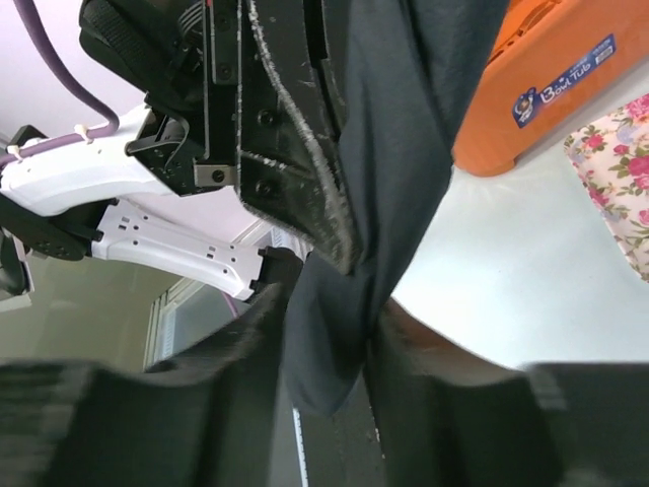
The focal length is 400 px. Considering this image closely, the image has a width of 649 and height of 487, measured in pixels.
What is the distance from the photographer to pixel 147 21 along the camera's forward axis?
0.20m

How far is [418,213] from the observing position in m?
0.10

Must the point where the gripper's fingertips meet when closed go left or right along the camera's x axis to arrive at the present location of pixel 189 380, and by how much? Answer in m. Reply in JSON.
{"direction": "left", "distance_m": 0.020}

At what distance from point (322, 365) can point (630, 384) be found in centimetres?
10.6

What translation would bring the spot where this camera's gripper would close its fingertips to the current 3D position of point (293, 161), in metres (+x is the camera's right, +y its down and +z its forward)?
(-0.012, -0.049, 0.003)

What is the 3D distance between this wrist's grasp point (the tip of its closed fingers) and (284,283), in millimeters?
381

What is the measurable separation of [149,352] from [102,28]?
35.49 inches

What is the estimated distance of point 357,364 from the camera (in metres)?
0.13

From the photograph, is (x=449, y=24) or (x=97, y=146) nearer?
(x=449, y=24)

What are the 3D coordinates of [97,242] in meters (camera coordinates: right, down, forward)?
(-0.253, -0.003, 0.430)

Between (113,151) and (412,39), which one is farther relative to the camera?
(113,151)

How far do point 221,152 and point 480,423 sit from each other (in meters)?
0.17

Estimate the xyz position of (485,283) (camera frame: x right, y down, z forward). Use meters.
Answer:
(0.186, 0.045, 0.472)

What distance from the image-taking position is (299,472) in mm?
520

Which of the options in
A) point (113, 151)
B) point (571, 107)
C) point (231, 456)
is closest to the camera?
point (231, 456)

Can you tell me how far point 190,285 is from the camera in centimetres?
97.2

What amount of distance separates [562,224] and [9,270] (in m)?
0.80

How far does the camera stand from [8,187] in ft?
1.16

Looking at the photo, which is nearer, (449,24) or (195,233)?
(449,24)

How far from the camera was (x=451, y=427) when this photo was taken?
0.05m

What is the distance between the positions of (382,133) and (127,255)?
429mm

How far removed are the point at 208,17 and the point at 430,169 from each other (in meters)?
0.12

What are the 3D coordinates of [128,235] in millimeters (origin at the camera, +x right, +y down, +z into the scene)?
(-227, -11, 446)

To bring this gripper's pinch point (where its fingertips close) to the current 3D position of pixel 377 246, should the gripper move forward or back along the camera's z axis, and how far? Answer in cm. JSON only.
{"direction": "back", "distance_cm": 3.7}

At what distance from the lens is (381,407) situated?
4.47 inches

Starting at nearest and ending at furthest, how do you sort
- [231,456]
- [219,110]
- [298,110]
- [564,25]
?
[231,456]
[298,110]
[219,110]
[564,25]

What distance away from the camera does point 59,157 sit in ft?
1.09
